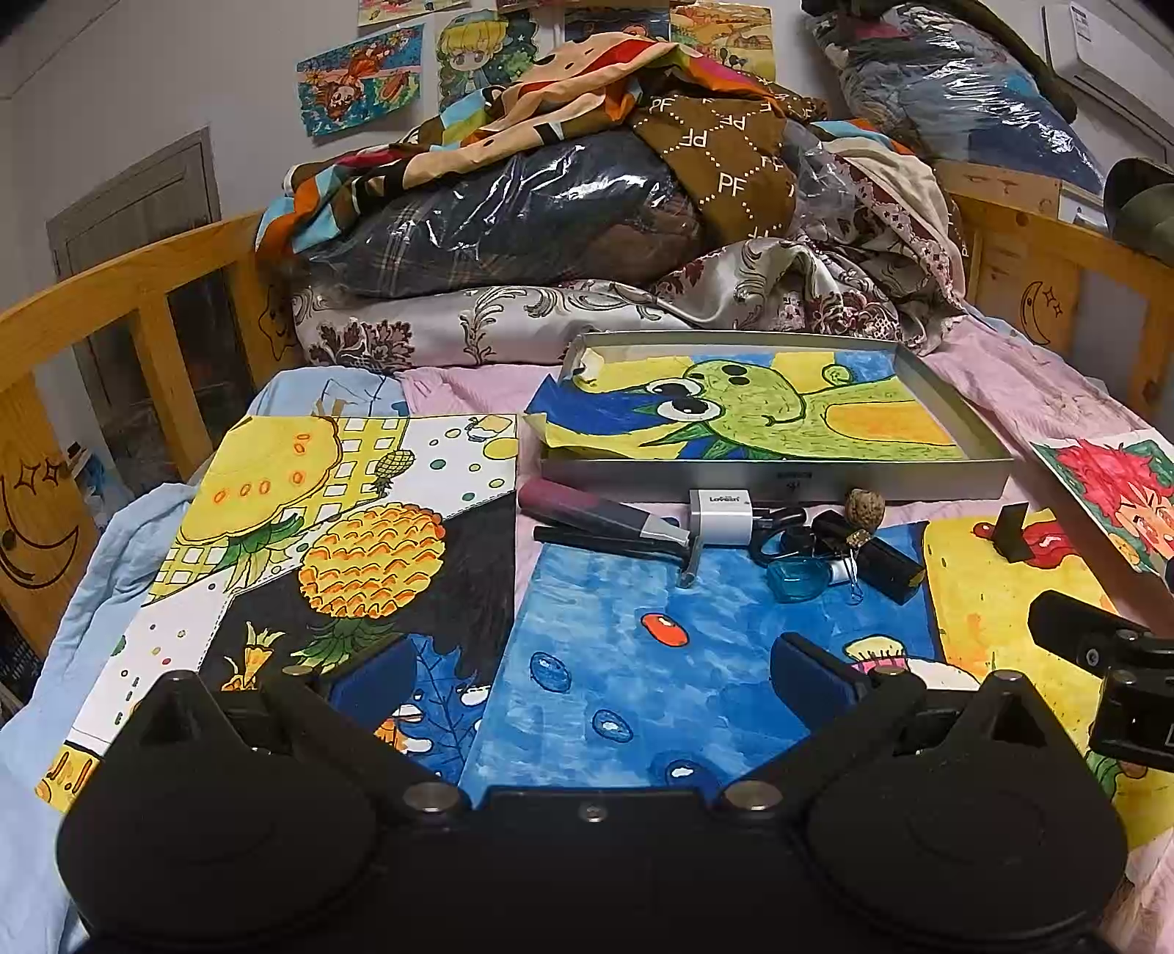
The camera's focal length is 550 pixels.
Operator: After releasing the maroon handle, which way in the camera image should the wrist move to get to the walnut, left or right?
Robot: Right.
Operator: If a cursor moved straight across the picture from left to right, would it pass the blue clip before the maroon handle?
Robot: No.
Operator: If this photo were cut into a left photo and a right photo, which one, right or left, would the blue clip mostly be missing from?
Robot: Left.
